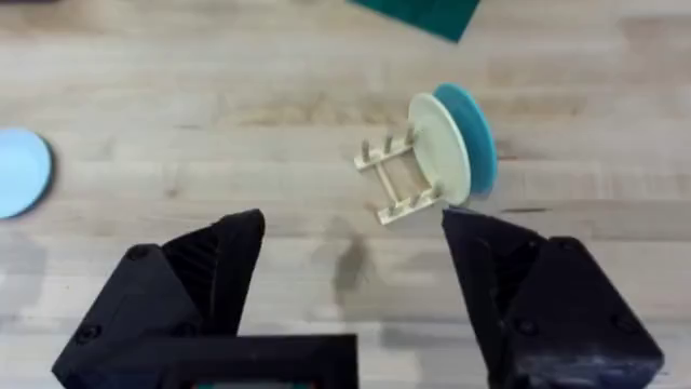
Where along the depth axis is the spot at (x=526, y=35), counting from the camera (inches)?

approximately 19.0 inches

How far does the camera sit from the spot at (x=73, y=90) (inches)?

approximately 20.2 inches

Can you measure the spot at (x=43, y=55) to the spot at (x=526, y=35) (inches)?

approximately 24.7 inches

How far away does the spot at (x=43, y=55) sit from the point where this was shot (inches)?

approximately 20.8 inches

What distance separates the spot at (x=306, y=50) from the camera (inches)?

approximately 19.7 inches

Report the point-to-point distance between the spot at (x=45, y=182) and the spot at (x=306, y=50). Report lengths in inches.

approximately 14.0 inches

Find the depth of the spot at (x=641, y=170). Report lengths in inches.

approximately 17.0 inches

